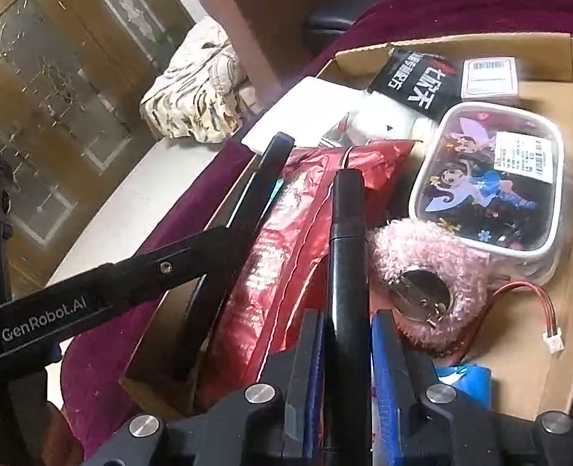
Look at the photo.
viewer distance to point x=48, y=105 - 2361 mm.
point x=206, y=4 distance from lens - 1185 mm.
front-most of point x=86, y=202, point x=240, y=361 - Point x=240, y=361.
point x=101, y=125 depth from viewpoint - 2701 mm.
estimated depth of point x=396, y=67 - 213 mm.
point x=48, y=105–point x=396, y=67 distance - 2998 mm.
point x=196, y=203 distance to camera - 327 mm.
